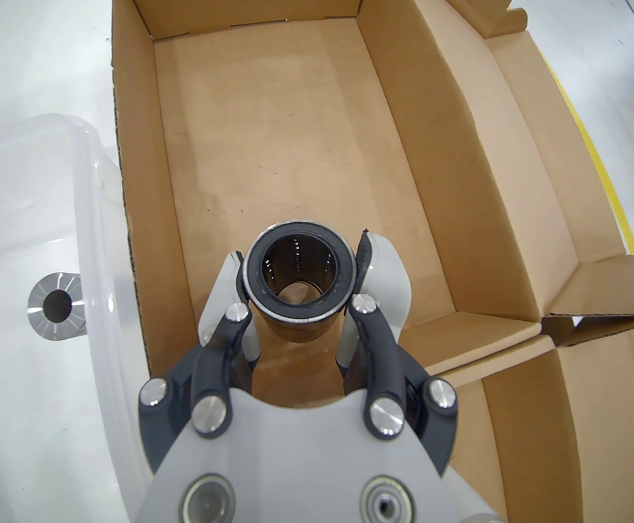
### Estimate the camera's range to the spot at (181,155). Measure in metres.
approximately 0.192 m

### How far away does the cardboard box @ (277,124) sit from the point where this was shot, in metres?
approximately 0.204 m

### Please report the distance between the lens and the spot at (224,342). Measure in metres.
approximately 0.078 m

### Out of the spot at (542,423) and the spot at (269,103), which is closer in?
the spot at (542,423)

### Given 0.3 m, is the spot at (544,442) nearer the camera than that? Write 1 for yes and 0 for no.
1

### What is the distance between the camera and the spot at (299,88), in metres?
approximately 0.211 m

